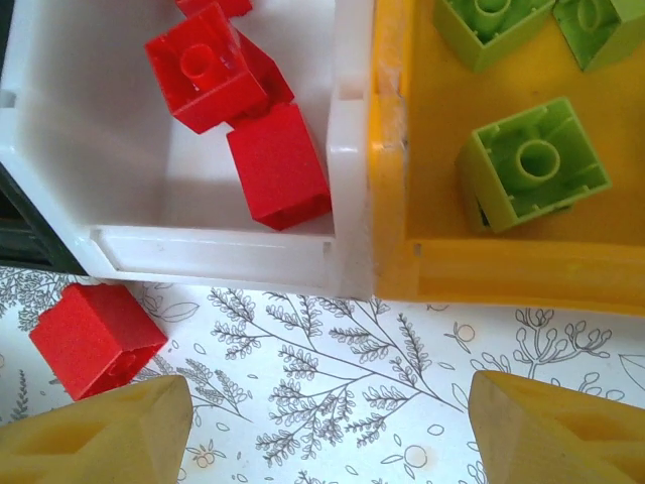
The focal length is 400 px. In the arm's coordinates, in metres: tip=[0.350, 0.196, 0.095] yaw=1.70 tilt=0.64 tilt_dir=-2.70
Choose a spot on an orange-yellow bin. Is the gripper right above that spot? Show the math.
Orange-yellow bin: at (504, 272)
Where the gripper would land: (369, 353)
Offset right in the picture ~ 0.048 m
Offset up in the picture ~ 0.029 m
Picture right, in the arm's axes = (cos(yaw), sin(yaw)) = (cos(1.70), sin(1.70)) = (-0.129, 0.992)
Picture up, in the arm's axes = (-sin(yaw), cos(yaw)) = (-0.992, -0.129)
Move = offset right * picture right + offset up * picture up = 0.048 * (-0.129, 0.992) + 0.029 * (-0.992, -0.129) = (-0.035, 0.044) m
Target = tip + move = (0.350, 0.196) + (-0.035, 0.044) = (0.315, 0.240) m
Length of the move = sqrt((-0.035)**2 + 0.044**2) = 0.056 m
Lined up (within 0.02 m)? 0.056 >= 0.02, so no
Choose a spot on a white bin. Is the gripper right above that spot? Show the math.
White bin: at (202, 247)
Where the gripper would land: (369, 353)
Offset right in the picture ~ -0.055 m
Offset up in the picture ~ 0.042 m
Picture right, in the arm's axes = (cos(yaw), sin(yaw)) = (cos(1.70), sin(1.70)) = (-0.129, 0.992)
Picture up, in the arm's axes = (-sin(yaw), cos(yaw)) = (-0.992, -0.129)
Move = offset right * picture right + offset up * picture up = -0.055 * (-0.129, 0.992) + 0.042 * (-0.992, -0.129) = (-0.035, -0.060) m
Target = tip + move = (0.350, 0.196) + (-0.035, -0.060) = (0.315, 0.136) m
Length of the move = sqrt((-0.035)**2 + (-0.060)**2) = 0.069 m
Lined up (within 0.02 m)? 0.069 >= 0.02, so no
